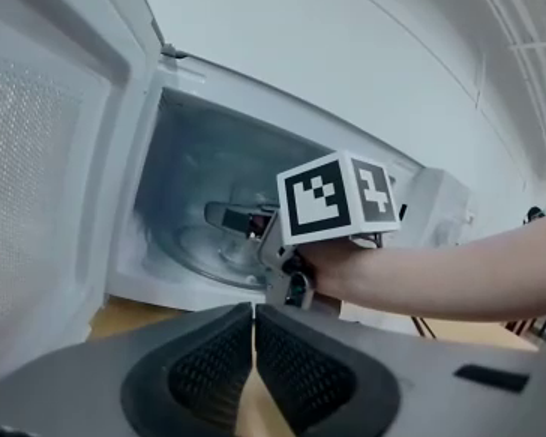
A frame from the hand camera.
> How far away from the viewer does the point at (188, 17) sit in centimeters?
Approx. 49.6 cm
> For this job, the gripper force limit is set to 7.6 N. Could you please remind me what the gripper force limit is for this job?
The gripper force limit is 7.6 N.
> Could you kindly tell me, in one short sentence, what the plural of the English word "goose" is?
The plural of "goose" is "geese".
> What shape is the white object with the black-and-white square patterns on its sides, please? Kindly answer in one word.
Cube
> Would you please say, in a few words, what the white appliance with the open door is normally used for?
Heating up food.
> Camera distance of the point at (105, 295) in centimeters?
Approx. 18.2 cm
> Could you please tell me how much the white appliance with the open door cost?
Sorry, I can't tell its price.
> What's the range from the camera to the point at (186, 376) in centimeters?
Approx. 6.5 cm
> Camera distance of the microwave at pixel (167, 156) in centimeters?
Approx. 39.4 cm
